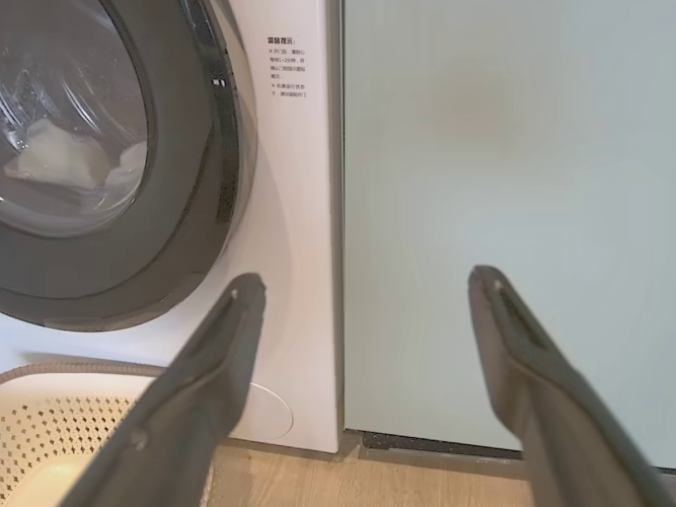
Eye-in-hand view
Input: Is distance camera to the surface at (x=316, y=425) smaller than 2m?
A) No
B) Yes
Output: B
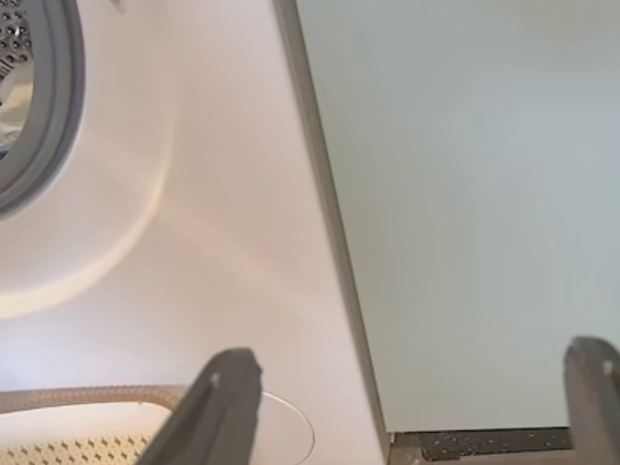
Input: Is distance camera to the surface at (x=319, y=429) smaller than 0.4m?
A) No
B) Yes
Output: A
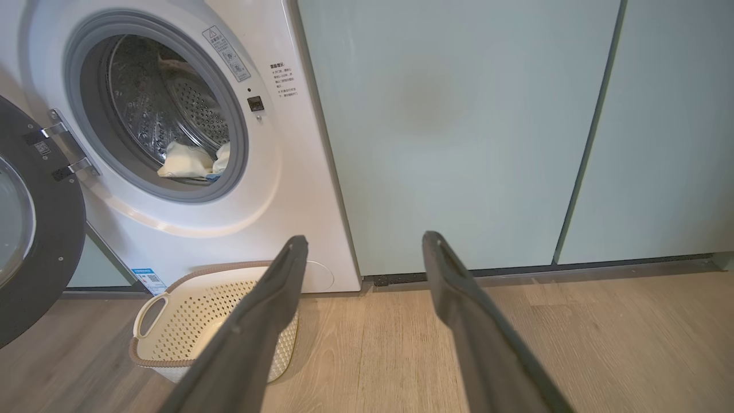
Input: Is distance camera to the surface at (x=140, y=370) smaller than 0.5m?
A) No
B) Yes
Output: A
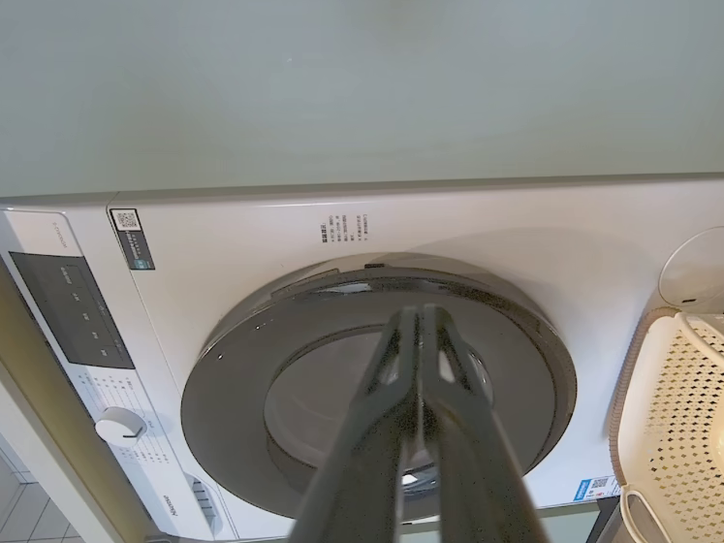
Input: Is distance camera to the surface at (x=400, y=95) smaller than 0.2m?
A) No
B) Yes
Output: A
